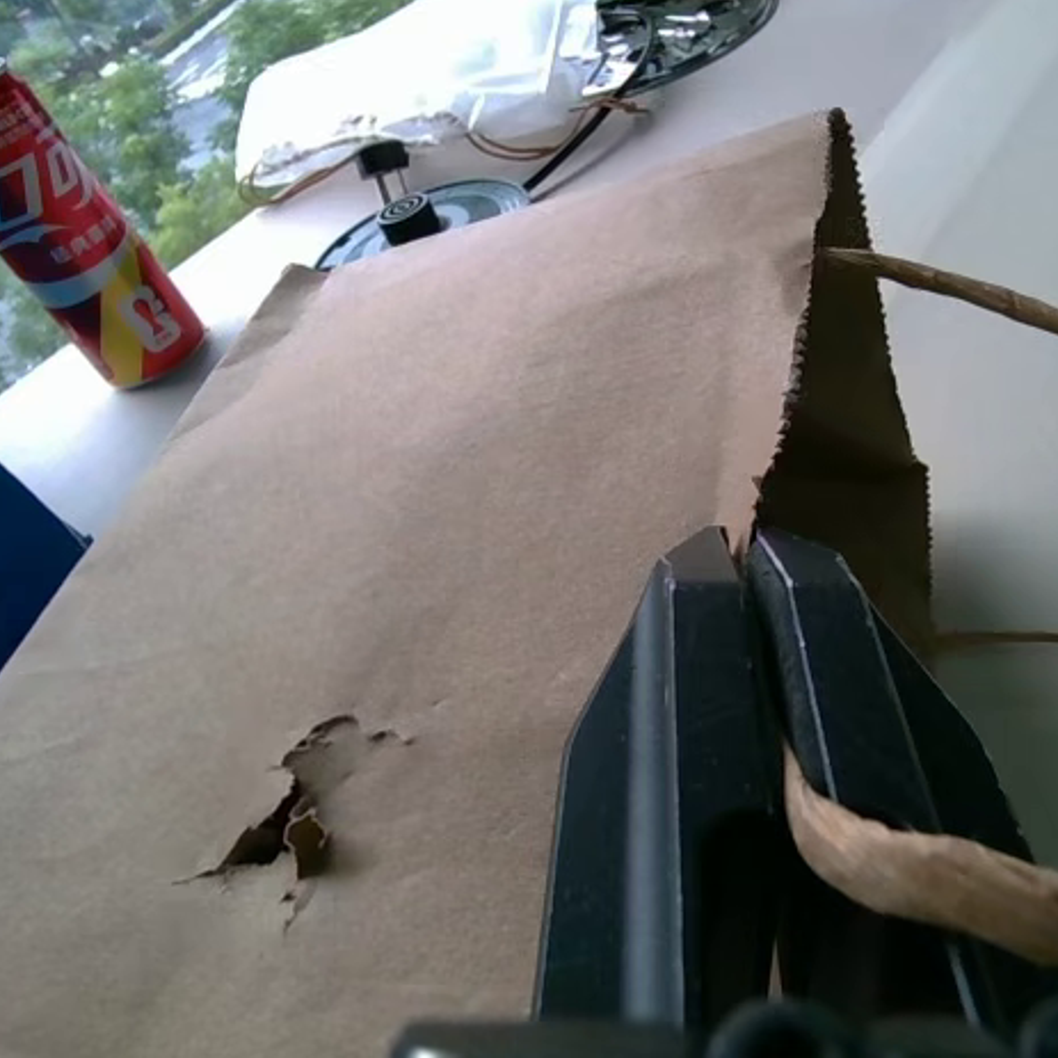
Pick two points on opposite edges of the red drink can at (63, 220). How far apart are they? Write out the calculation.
Real span ~ 5.7 cm
Endpoints: (5, 264), (104, 190)
Span in pixels = sqrt((104 - 5)**2 + (264 - 190)**2) = 124 px
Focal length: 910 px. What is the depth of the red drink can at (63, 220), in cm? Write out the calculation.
Distance = focal length * real span / span in pixels = 910 * 5.7 / 124 = 41.8 cm
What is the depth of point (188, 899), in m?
0.12
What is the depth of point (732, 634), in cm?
7.2
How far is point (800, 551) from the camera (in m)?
0.09
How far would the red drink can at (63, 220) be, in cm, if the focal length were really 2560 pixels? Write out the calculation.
Distance = focal length * real span / span in pixels = 2560 * 5.7 / 124 = 117.7 cm
